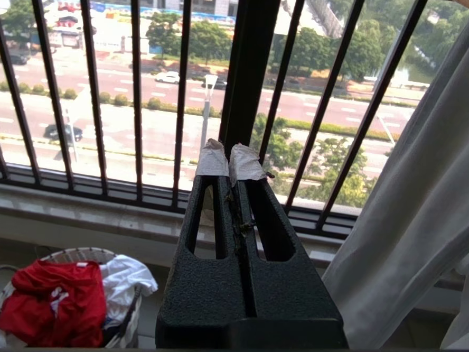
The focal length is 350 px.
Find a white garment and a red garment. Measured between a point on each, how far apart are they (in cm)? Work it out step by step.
White garment: at (125, 272), depth ≈ 97.2 cm
Red garment: at (62, 286), depth ≈ 87.3 cm
Difference across the image ≈ 14.1 cm
Depth difference = 97.2 - 87.3 = 9.9 cm
Straight-line distance = sqrt(difference across the image^2 + depth difference^2) = sqrt(14.1^2 + 9.9^2) = 17.2 cm
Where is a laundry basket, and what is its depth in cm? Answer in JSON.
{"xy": [83, 254], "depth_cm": 105.2}
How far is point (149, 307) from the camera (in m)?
1.282
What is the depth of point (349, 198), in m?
1.163
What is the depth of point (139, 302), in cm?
93.3
